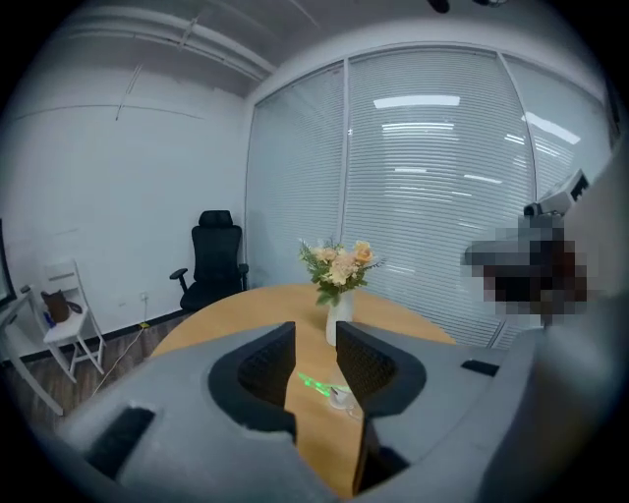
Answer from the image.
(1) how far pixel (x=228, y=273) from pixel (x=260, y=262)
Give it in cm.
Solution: distance from pixel (x=228, y=273) to pixel (x=260, y=262) is roughly 37.5 cm
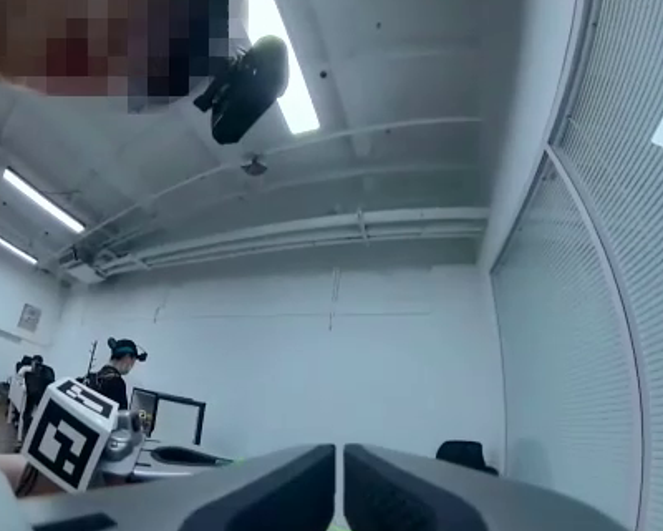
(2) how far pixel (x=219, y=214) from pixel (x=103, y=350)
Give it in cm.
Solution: distance from pixel (x=219, y=214) to pixel (x=103, y=350) is roughly 275.4 cm
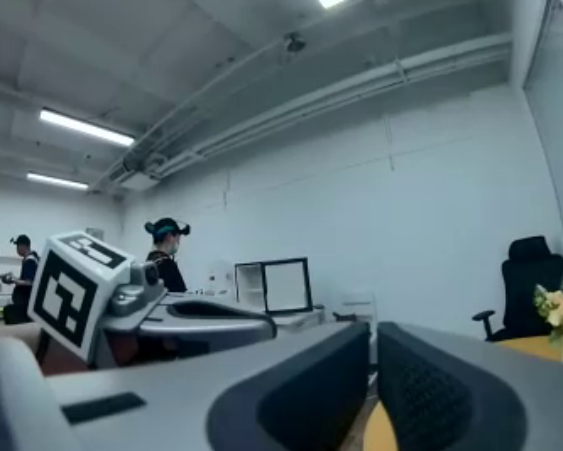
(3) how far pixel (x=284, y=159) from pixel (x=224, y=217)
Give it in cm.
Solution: distance from pixel (x=284, y=159) to pixel (x=224, y=217) is roughly 128.2 cm
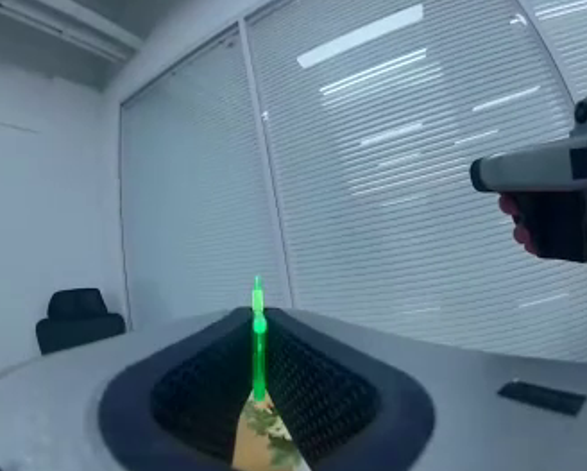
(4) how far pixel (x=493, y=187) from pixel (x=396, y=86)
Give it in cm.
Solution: distance from pixel (x=493, y=187) to pixel (x=396, y=86) is roughly 87.5 cm
